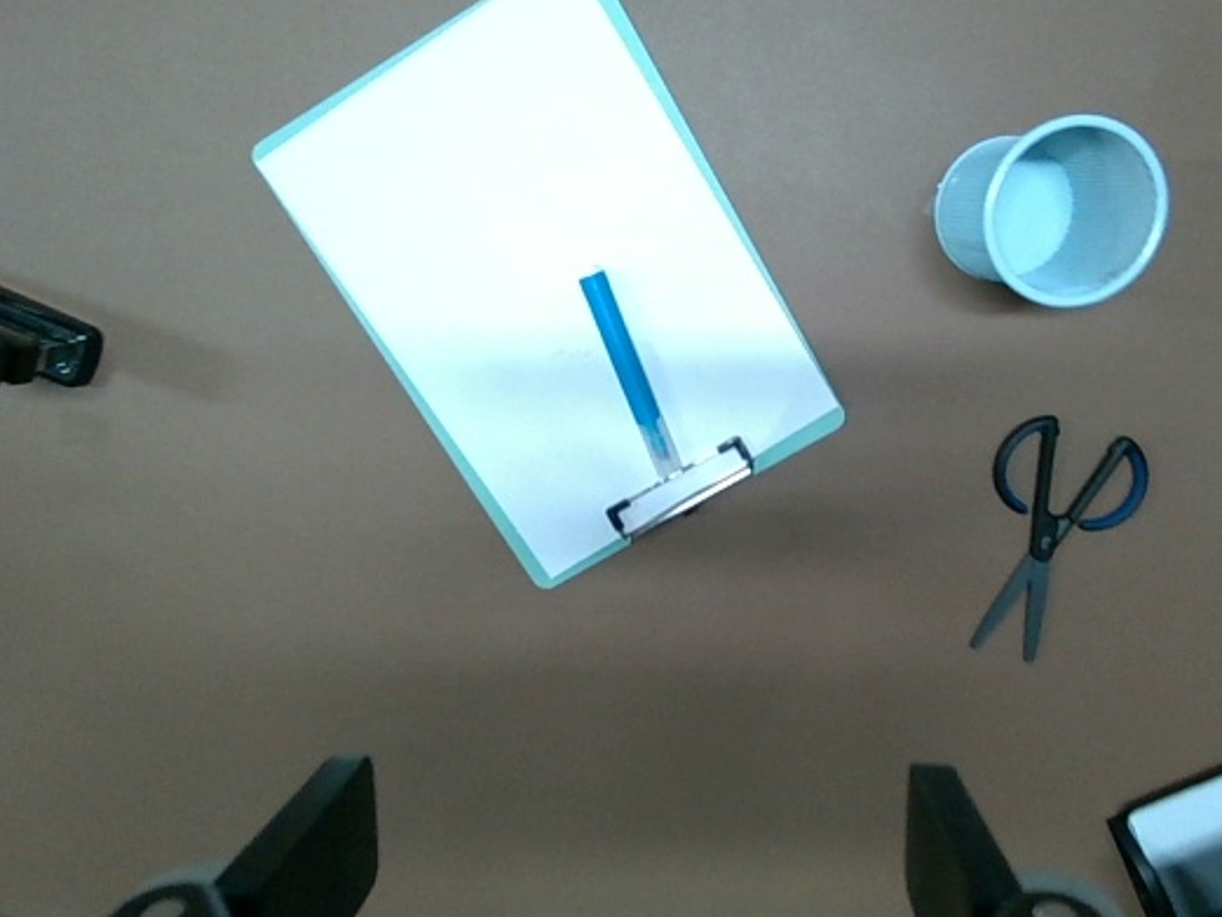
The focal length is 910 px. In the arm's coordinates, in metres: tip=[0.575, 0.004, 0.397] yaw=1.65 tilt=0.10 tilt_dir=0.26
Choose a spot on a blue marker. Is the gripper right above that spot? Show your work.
Blue marker: at (627, 371)
Spot straight below the gripper: (672, 414)
Offset right in the image ≈ -0.026 m
Offset up in the image ≈ 0.028 m
Image right, in the arm's axes = (cos(yaw), sin(yaw)) = (cos(1.65), sin(1.65)) = (-0.079, 0.997)
Image up, in the arm's axes = (-sin(yaw), cos(yaw)) = (-0.997, -0.079)
Move = offset right · image right + offset up · image up = -0.026 · (-0.079, 0.997) + 0.028 · (-0.997, -0.079) = (-0.026, -0.028) m
New position = tip + move = (0.575, 0.004) + (-0.026, -0.028) = (0.549, -0.024) m
Length of the move = √((-0.026)² + (-0.028)²) = 0.038 m
Lined up (within 0.02 m)? 0.038 ≥ 0.02, so no
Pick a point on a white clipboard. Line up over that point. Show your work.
White clipboard: at (496, 198)
Spot straight below the gripper: (672, 414)
Offset right in the image ≈ -0.098 m
Offset up in the image ≈ 0.127 m
Image right, in the arm's axes = (cos(yaw), sin(yaw)) = (cos(1.65), sin(1.65)) = (-0.079, 0.997)
Image up, in the arm's axes = (-sin(yaw), cos(yaw)) = (-0.997, -0.079)
Move = offset right · image right + offset up · image up = -0.098 · (-0.079, 0.997) + 0.127 · (-0.997, -0.079) = (-0.119, -0.108) m
New position = tip + move = (0.575, 0.004) + (-0.119, -0.108) = (0.456, -0.104) m
Length of the move = √((-0.119)² + (-0.108)²) = 0.161 m
Lined up to begin with (within 0.02 m)? 0.161 ≥ 0.02, so no
